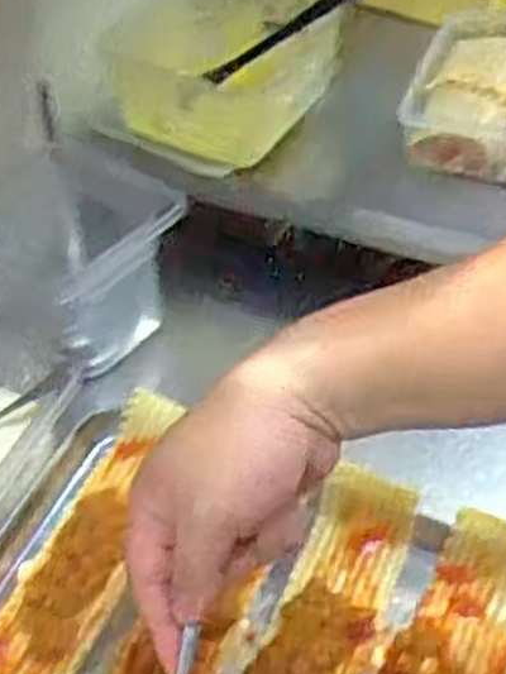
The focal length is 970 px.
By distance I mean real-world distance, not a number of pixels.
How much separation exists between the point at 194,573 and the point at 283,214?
0.500 m

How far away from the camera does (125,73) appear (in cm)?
83.9

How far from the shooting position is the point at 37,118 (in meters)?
0.855

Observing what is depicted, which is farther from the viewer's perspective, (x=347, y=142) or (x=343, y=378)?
(x=347, y=142)

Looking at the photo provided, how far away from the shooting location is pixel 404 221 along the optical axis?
85.1 cm

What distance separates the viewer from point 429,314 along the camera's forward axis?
1.369ft

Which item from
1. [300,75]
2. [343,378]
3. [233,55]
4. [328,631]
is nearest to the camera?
[343,378]

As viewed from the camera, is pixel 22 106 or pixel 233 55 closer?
pixel 22 106

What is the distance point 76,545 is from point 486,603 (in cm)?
31.0

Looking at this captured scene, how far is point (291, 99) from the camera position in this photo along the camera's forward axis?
2.737 feet

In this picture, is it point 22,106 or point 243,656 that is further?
point 22,106

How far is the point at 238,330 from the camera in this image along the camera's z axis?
0.931 m

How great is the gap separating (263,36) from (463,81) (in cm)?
18.9

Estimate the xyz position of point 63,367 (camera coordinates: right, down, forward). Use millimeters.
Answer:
(-149, 24, 755)

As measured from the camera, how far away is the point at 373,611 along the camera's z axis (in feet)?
2.293

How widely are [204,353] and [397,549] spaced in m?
0.290

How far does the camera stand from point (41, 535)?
75.5 centimetres

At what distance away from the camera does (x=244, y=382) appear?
0.440 metres

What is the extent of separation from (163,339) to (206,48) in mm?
286

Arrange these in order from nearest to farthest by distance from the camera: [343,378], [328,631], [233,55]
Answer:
[343,378] → [328,631] → [233,55]

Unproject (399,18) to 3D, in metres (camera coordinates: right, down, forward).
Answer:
(0.146, -0.321, 1.008)

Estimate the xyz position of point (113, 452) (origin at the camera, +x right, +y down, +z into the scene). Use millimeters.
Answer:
(-118, 97, 804)

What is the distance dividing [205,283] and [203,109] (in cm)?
16.3
